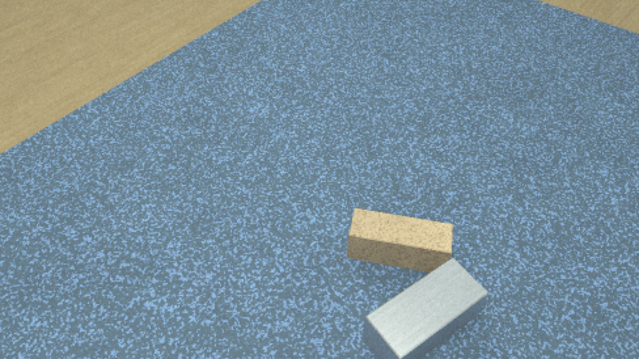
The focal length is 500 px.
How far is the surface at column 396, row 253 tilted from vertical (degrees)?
0°.
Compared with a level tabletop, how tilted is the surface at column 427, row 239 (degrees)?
0°.
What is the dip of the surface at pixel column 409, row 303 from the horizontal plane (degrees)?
0°.
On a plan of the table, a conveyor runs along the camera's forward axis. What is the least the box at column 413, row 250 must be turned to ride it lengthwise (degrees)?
78°.
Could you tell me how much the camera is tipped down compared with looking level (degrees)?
48°.
